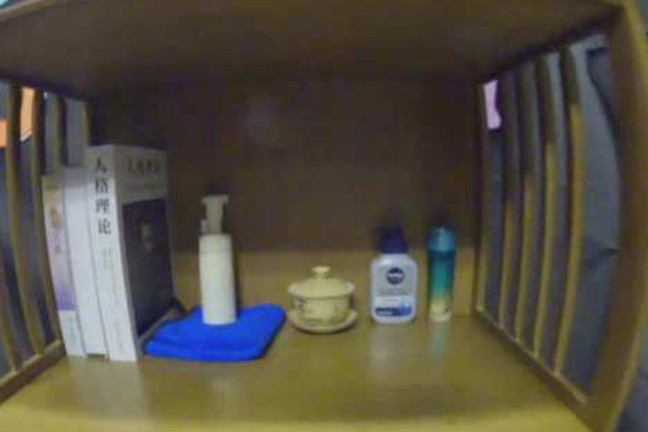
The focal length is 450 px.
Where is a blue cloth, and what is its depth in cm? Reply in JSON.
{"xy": [186, 341], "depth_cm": 49.6}
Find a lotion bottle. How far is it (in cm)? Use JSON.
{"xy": [216, 244], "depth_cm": 55.5}
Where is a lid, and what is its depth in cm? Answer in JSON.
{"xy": [321, 285], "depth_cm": 55.3}
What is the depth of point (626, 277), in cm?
25.6
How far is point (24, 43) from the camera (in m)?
0.272
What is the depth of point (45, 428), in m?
0.318
